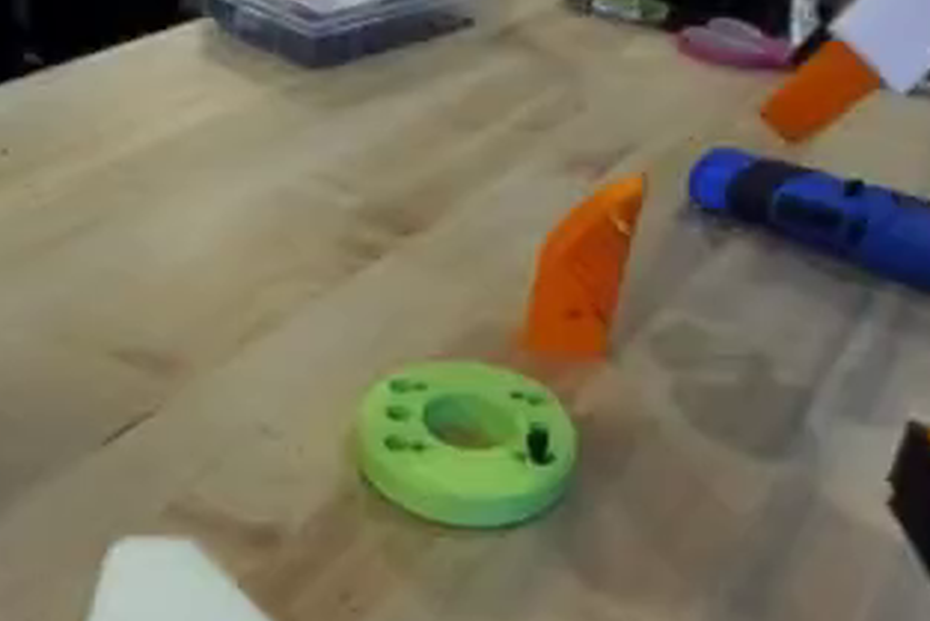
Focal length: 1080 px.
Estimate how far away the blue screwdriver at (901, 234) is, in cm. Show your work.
True span ~ 4.5 cm
Endpoints: (890, 277), (912, 197)
Span in pixels = sqrt((912 - 890)**2 + (277 - 197)**2) = 83 px
Depth = focal length * true span / span in pixels = 1080 * 4.5 / 83 = 58.6 cm
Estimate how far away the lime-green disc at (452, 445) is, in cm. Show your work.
True span ~ 8.6 cm
Endpoints: (358, 445), (574, 445)
Span in pixels = 574 - 358 = 216 px
Depth = focal length * true span / span in pixels = 1080 * 8.6 / 216 = 43.0 cm
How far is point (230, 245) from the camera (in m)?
0.574
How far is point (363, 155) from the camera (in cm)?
67.7
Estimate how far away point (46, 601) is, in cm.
36.9
